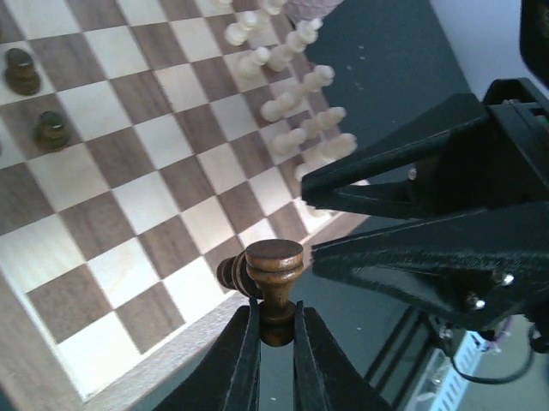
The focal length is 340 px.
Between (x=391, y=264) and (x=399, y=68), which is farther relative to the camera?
(x=399, y=68)

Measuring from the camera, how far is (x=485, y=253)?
99mm

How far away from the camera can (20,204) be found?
17.0 centimetres

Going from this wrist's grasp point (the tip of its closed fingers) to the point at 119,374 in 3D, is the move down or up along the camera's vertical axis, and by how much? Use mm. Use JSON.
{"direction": "down", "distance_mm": 58}

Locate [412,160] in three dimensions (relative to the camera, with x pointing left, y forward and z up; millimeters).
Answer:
(-56, 139, 20)

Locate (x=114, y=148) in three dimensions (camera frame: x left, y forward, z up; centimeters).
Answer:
(9.6, 19.9, 3.5)

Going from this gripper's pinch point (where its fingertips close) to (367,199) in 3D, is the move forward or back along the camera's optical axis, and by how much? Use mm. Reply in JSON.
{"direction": "forward", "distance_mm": 63}

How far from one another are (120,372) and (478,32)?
0.65m

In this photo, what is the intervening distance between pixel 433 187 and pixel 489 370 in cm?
41.5

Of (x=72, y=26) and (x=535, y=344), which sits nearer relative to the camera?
(x=535, y=344)

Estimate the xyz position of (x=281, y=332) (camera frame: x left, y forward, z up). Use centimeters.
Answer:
(-0.2, 8.8, -3.3)

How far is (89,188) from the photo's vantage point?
7.43 inches

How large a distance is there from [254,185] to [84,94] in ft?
0.40

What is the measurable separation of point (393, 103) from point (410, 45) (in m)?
0.11

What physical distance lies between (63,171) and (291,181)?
6.13 inches

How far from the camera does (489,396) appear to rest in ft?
1.40

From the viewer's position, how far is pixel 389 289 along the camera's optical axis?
0.436 feet

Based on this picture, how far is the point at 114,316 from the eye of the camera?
0.19m

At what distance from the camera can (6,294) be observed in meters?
0.16

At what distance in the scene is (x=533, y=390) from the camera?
1.612 feet

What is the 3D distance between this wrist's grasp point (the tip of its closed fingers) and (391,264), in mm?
47

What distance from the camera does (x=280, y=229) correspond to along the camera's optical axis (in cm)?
25.6

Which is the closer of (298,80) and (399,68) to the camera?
(298,80)

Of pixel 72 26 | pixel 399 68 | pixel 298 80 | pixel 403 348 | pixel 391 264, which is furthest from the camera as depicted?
pixel 399 68

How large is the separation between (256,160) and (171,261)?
9.7cm

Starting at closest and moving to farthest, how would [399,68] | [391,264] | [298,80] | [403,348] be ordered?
1. [391,264]
2. [298,80]
3. [403,348]
4. [399,68]

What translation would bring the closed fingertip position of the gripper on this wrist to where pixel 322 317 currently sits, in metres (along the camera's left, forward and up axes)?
(-0.041, 0.202, -0.064)
